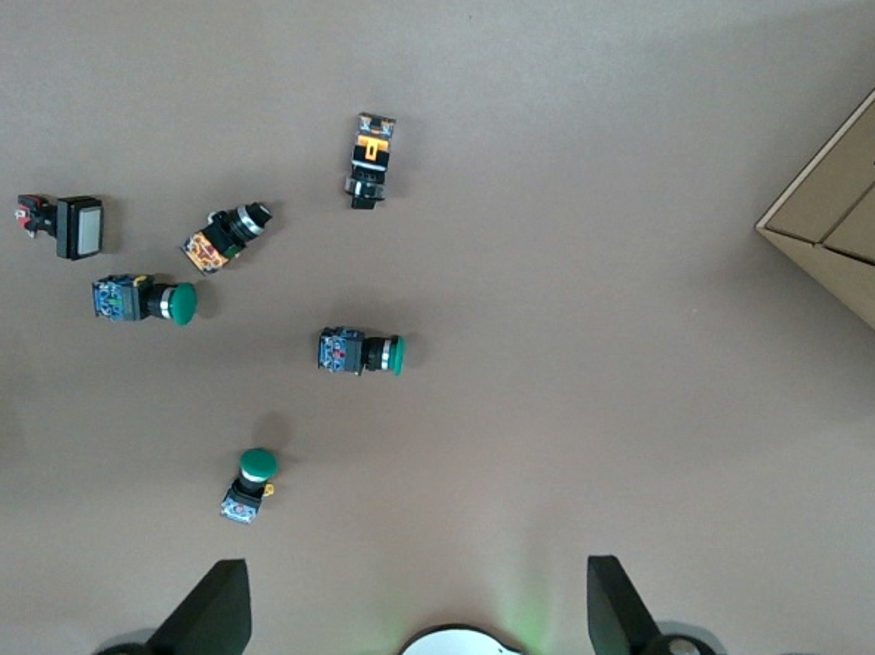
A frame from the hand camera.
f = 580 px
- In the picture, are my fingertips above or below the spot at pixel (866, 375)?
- Below
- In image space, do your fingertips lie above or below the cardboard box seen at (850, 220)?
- Below
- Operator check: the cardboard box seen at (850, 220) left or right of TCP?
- Right
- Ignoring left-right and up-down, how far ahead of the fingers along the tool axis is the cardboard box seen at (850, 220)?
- 286mm
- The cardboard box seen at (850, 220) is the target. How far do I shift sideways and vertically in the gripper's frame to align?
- Right: 315mm and up: 132mm
